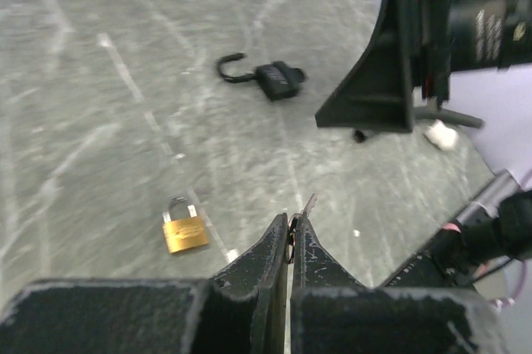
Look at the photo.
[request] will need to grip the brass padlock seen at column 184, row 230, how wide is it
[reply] 3.6 cm
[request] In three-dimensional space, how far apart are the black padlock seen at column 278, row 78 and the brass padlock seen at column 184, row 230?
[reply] 24.9 cm
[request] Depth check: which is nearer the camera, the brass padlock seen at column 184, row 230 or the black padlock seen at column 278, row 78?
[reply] the brass padlock
